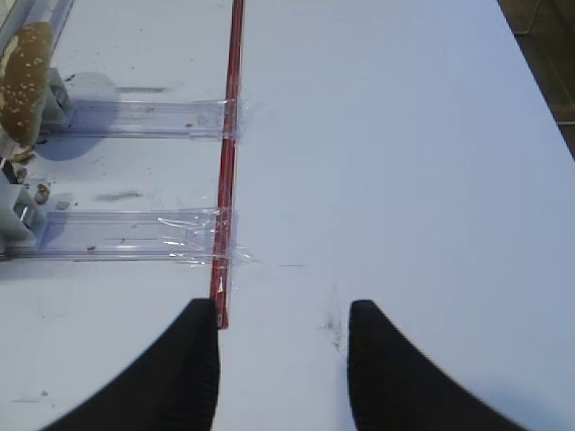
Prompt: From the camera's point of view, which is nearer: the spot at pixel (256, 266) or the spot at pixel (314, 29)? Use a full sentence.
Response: Of the spot at pixel (256, 266) and the spot at pixel (314, 29), nearest the camera position is the spot at pixel (256, 266).

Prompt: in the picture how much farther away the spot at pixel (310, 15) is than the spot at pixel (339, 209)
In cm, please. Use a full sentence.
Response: Along the depth axis, the spot at pixel (310, 15) lies beyond the spot at pixel (339, 209) by 13.1 centimeters.

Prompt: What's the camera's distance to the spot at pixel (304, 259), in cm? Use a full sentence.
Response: The depth at the spot at pixel (304, 259) is 32.8 centimeters.

